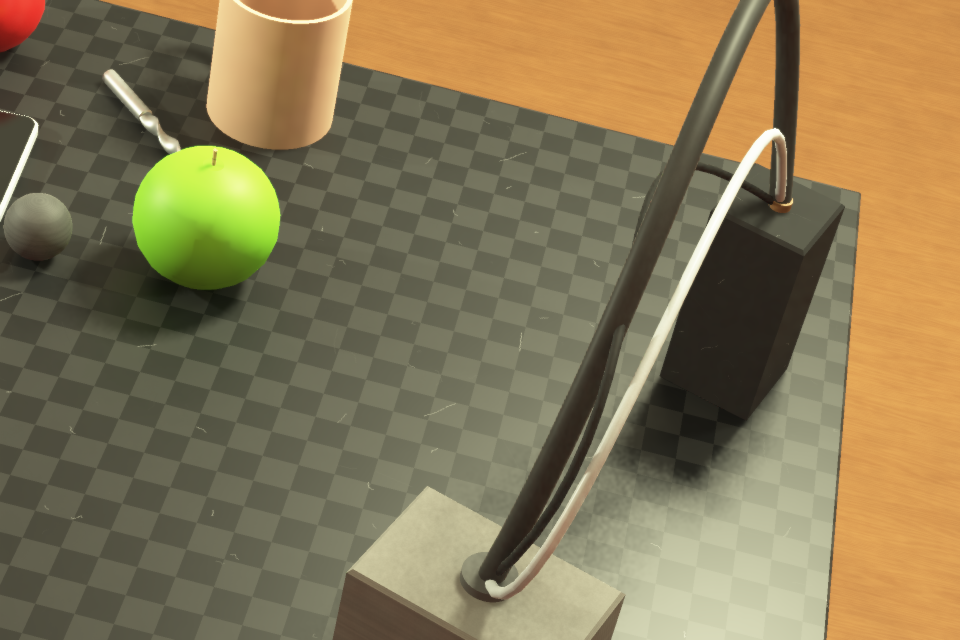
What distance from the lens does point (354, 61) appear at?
8.727 feet

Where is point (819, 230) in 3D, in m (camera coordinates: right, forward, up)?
(0.184, 1.245, 0.049)

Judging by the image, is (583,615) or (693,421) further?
(693,421)

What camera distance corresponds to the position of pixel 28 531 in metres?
1.147

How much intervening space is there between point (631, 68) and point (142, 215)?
1544 millimetres

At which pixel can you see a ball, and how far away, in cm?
(38, 226), 127.7 cm

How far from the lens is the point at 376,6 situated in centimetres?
275.6

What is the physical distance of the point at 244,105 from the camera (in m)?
1.404

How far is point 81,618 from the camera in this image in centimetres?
111.1

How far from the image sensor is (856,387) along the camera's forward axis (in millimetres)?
2376

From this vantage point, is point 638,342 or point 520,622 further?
point 638,342

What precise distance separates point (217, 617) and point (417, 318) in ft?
0.865

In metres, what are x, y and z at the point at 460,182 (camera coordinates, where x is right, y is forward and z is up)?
(-0.012, 1.431, 0.086)

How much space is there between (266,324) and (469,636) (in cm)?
32.3

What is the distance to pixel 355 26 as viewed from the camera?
271.5 centimetres

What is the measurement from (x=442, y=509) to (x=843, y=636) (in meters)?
1.092

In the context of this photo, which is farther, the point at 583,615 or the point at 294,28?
the point at 294,28

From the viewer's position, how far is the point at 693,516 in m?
1.241
